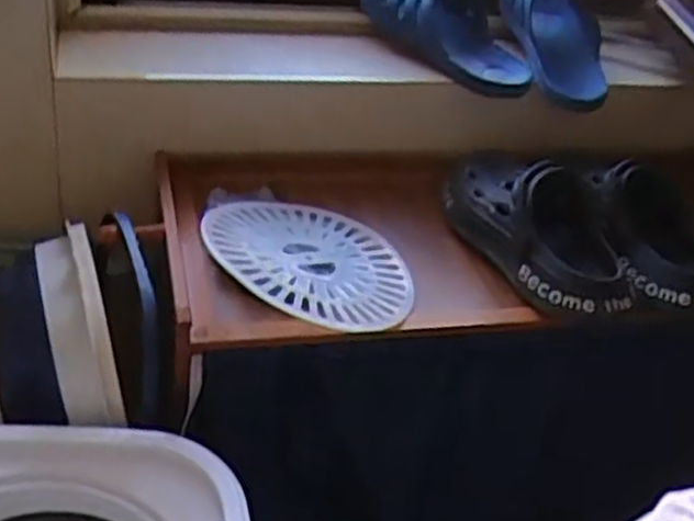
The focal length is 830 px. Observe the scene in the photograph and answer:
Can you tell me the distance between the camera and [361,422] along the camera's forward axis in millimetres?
948

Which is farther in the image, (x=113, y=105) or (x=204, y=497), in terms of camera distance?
(x=113, y=105)

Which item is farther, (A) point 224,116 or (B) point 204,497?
(A) point 224,116

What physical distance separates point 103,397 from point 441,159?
21.09 inches

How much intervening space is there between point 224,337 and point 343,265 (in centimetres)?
16.3

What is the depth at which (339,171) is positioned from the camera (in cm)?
104.3

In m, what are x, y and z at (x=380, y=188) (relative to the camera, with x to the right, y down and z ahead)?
(0.042, -0.092, 1.063)

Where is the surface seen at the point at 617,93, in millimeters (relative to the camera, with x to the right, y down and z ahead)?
(338, -209, 1061)

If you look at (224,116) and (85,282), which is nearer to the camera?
(85,282)

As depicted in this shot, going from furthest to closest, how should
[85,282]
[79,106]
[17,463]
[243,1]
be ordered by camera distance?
[243,1] > [79,106] > [85,282] > [17,463]

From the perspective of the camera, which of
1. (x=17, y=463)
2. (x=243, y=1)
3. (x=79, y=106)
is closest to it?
(x=17, y=463)

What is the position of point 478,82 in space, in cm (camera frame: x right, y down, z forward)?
(15.7, -21.4, 101.1)

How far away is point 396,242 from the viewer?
95.9 centimetres

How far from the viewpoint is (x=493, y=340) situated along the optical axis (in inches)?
33.93

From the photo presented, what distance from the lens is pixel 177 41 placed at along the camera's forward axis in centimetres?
101.4

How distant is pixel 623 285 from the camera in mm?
845

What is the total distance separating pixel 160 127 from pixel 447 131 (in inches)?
14.31

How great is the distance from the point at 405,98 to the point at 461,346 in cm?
33.0

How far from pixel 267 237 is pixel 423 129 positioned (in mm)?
304

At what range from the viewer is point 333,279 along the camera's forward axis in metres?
0.839

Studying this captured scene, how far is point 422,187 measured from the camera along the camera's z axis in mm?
1058

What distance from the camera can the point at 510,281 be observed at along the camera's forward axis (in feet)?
2.996

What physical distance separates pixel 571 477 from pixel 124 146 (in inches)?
26.56
